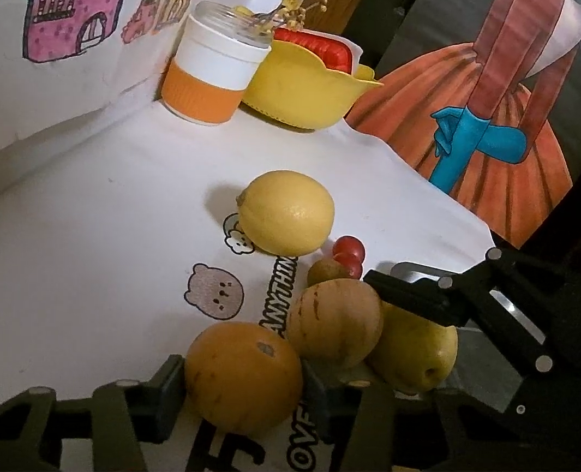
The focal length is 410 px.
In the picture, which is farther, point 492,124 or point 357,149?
point 492,124

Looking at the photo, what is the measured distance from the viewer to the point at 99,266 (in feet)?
0.610

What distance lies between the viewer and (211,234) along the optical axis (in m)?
0.253

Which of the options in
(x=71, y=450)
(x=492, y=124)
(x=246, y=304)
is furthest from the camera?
(x=492, y=124)

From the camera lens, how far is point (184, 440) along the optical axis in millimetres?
141

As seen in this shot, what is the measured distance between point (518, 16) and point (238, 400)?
0.934m

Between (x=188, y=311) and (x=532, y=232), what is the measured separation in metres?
1.050

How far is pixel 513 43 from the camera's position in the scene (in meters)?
0.719

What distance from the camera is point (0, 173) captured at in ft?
0.570

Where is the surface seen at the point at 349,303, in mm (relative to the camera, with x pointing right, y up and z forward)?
(28, -31, 187)

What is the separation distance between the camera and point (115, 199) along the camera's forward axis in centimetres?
23.1

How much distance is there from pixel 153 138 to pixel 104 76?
0.093m

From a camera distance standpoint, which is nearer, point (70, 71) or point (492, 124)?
point (70, 71)

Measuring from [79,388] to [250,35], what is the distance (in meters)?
0.328

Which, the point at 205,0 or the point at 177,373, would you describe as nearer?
the point at 177,373

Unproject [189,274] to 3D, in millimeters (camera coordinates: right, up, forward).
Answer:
(-55, -21, 216)

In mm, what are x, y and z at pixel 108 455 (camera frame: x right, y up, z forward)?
(-34, -41, 62)

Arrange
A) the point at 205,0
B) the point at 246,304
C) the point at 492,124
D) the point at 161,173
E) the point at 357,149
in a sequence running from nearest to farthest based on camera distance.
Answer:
1. the point at 246,304
2. the point at 161,173
3. the point at 205,0
4. the point at 357,149
5. the point at 492,124

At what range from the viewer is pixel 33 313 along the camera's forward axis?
14.5cm

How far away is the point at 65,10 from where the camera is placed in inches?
6.02

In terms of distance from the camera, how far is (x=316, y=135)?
51.7cm

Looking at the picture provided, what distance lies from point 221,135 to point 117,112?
10.9 centimetres
